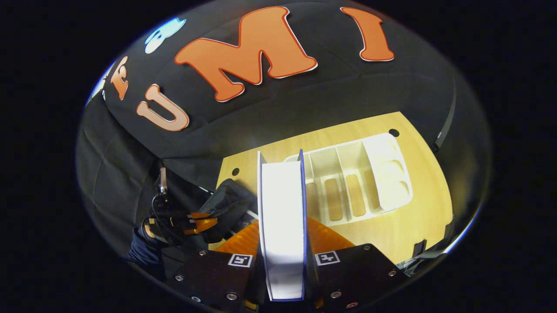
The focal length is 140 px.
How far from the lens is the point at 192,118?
482 mm

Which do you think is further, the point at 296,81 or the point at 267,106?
the point at 267,106

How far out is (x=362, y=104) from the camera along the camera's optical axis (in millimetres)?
457

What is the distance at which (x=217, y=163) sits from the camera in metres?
0.907

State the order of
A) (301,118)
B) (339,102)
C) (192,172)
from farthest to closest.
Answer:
(192,172) > (301,118) > (339,102)

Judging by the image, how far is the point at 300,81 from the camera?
1.201ft

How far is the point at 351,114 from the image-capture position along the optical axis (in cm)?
52.4

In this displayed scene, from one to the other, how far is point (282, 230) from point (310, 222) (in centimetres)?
3.7

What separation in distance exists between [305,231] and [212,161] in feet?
3.054

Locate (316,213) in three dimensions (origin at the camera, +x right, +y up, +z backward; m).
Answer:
(0.135, -0.221, -0.464)

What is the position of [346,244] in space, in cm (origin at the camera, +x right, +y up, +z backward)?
(5.1, -7.3, -7.8)

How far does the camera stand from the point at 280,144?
2.381ft

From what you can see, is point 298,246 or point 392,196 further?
point 392,196

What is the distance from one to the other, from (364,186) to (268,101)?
1.595 feet

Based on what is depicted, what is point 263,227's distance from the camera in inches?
4.09

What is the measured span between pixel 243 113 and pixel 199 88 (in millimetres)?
206

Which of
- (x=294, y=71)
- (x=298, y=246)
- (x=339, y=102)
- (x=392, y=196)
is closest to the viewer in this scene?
(x=298, y=246)

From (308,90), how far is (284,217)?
0.445 meters

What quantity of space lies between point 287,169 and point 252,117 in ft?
1.542

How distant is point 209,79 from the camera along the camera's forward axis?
0.318 meters

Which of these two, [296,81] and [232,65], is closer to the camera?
[232,65]

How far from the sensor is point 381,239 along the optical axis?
0.292 metres

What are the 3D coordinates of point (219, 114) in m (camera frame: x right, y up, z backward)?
(-0.237, 0.205, -0.488)
